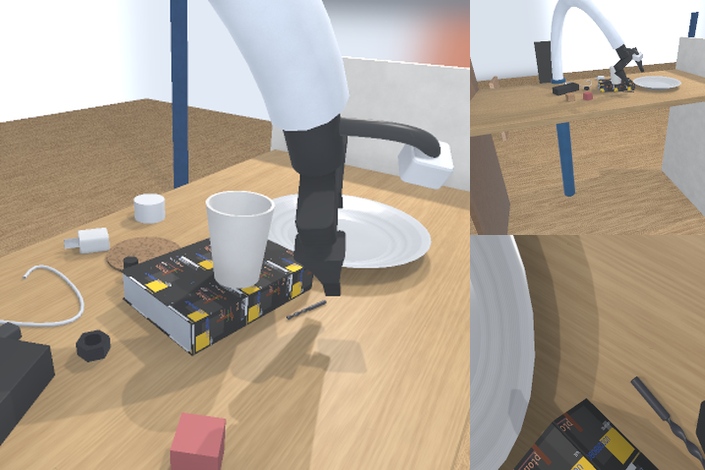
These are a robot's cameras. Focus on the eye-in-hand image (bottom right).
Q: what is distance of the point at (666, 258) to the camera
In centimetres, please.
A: I'd say 16.6 cm.
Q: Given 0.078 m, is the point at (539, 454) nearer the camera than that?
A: No
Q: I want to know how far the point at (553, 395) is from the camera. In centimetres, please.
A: I'd say 20.7 cm.
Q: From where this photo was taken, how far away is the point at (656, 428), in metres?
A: Looks like 0.184 m.
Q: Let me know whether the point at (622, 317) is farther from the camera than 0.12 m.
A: Yes
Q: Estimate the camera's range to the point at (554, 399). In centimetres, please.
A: The point at (554, 399) sits about 20.7 cm away.
